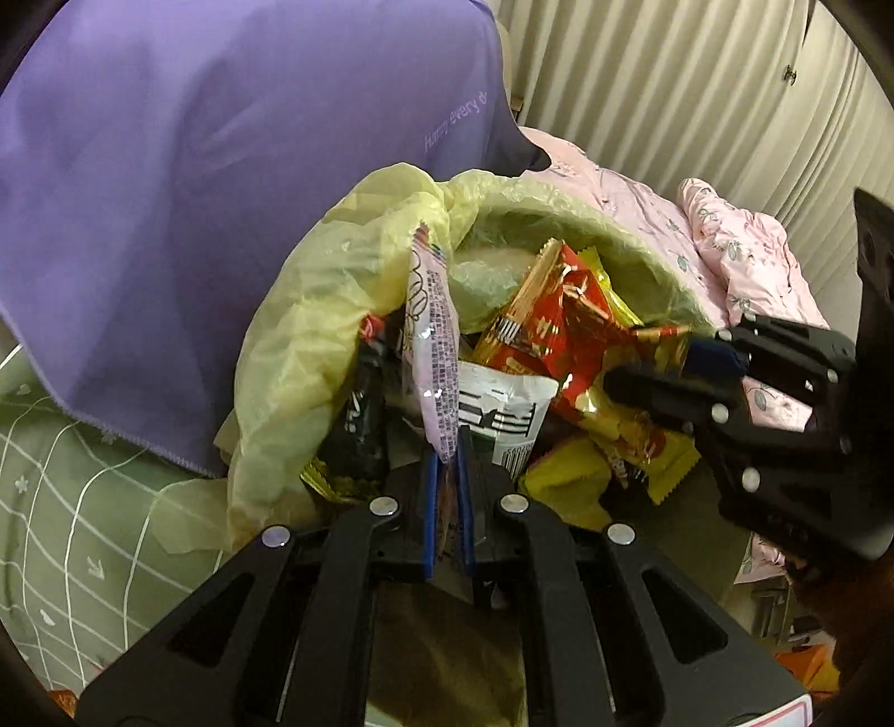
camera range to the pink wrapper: 4in
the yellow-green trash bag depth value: 4in
